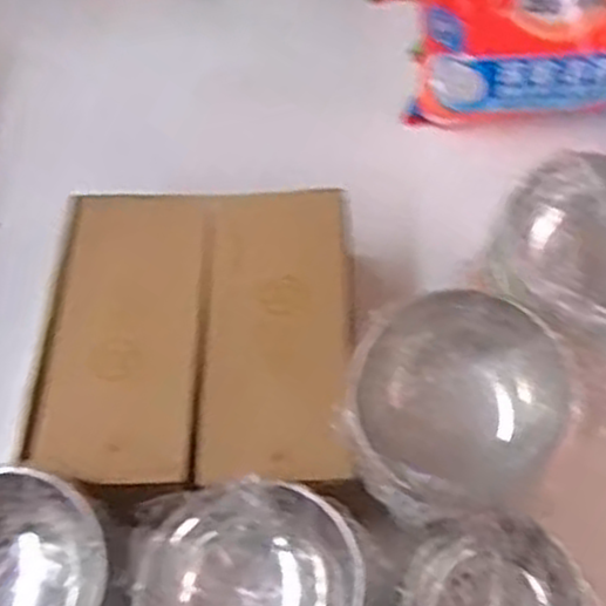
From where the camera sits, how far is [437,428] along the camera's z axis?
0.711 m

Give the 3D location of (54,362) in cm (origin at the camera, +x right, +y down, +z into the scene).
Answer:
(-20.3, 4.9, 77.8)

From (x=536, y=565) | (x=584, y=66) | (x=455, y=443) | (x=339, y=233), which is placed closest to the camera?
(x=536, y=565)

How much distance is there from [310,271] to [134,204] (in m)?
0.175

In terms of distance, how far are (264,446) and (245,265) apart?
0.162m

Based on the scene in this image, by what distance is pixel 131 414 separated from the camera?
29.72 inches

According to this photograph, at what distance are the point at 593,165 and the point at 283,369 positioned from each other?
31.4 centimetres

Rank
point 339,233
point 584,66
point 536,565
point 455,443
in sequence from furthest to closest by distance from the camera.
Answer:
1. point 584,66
2. point 339,233
3. point 455,443
4. point 536,565

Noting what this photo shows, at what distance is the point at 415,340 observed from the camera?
0.707 m

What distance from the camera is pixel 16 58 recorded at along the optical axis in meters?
1.132

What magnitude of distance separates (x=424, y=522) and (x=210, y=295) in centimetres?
27.8

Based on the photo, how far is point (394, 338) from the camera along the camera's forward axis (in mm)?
705

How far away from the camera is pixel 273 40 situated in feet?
3.752

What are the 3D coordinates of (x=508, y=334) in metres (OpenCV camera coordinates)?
(0.159, 0.025, 0.683)

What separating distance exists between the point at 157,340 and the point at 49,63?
0.512 m

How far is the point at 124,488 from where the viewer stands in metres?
0.702

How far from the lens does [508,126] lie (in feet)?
3.387

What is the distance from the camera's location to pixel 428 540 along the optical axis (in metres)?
0.633

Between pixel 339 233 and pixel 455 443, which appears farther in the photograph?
pixel 339 233

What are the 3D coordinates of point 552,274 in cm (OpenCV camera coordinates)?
(21.0, -2.3, 73.9)

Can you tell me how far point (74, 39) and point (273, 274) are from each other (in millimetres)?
526

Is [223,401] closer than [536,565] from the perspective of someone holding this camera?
No
